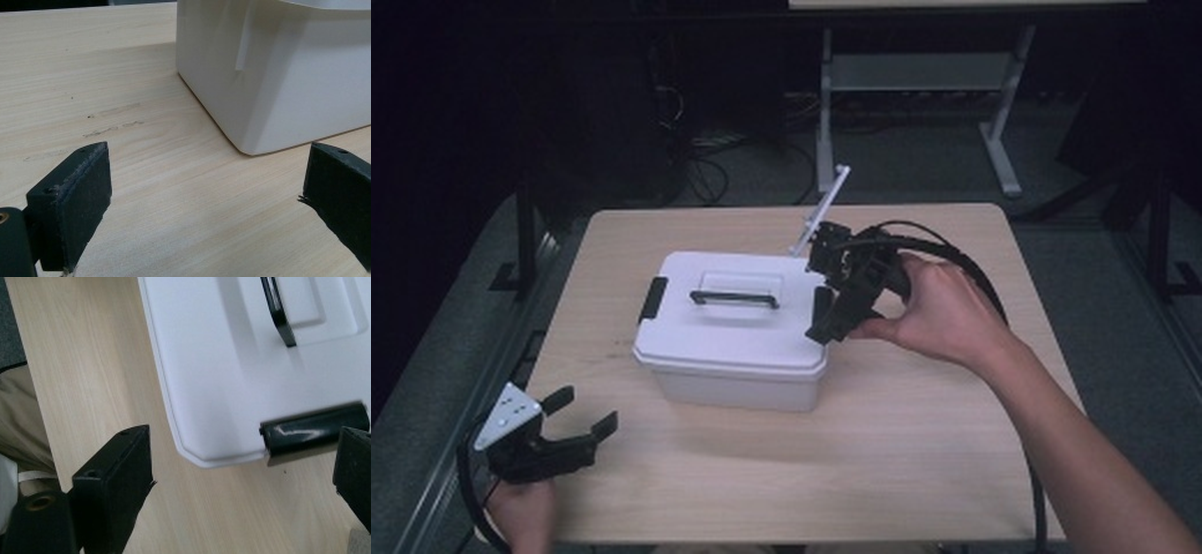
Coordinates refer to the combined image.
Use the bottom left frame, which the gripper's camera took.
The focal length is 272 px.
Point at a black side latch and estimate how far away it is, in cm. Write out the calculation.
Location: (314, 431)
Opposite edges: (264, 441), (368, 415)
Span in the image = √((368 - 264)² + (441 - 415)²) = 107 px
True span ≈ 6.8 cm
Distance = focal length · true span / span in the image = 272 · 6.8 / 107 = 17.3 cm
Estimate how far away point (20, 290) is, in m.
0.325
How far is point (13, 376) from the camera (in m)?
0.403
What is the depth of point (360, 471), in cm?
8.5
